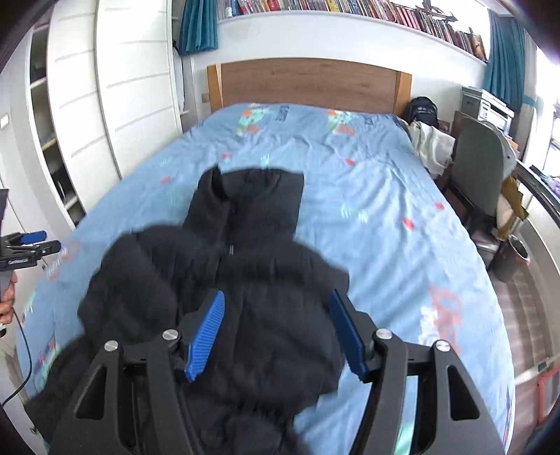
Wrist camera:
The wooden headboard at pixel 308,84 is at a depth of 1.272 m.
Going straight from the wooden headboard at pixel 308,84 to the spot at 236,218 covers 1.370 m.
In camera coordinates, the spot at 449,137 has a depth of 0.963 m.
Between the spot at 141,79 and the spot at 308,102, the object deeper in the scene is the spot at 308,102.
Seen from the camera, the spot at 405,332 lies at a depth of 0.309 m.
